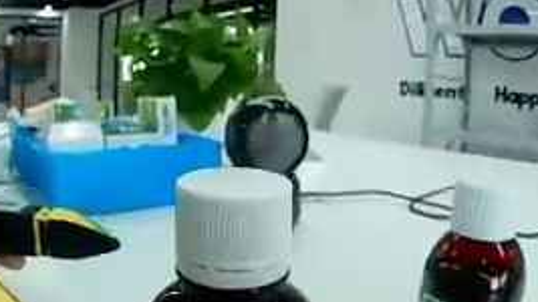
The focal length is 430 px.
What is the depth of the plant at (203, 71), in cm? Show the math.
Real size ~ 25.0 cm
Endpoints: (131, 71), (258, 71)
Size in pixels = 258 - 131 = 127 px
Depth = focal length * real size / size in pixels = 430 * 25.0 / 127 = 84.6 cm
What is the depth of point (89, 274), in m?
0.32
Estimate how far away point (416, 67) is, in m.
2.81
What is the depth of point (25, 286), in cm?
28.2
